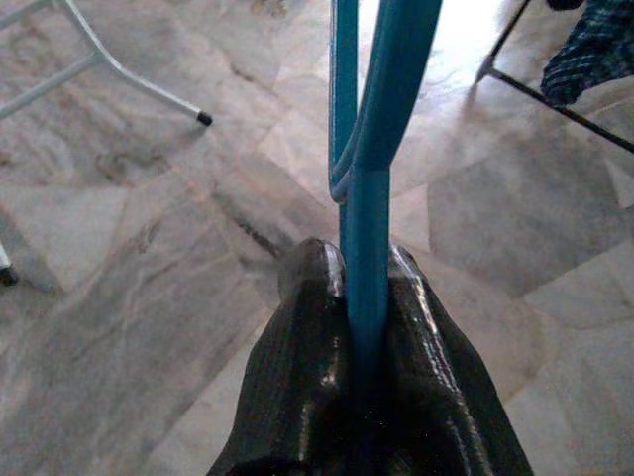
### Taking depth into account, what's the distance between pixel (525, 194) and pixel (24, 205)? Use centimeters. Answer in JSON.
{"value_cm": 104.5}

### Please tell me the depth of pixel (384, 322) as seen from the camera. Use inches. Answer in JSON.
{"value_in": 2.5}

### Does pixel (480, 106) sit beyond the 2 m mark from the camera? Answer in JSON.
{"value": false}

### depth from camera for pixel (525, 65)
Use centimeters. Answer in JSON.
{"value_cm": 107.5}

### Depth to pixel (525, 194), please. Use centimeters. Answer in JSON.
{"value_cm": 88.0}

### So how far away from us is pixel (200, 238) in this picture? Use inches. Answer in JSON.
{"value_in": 30.7}

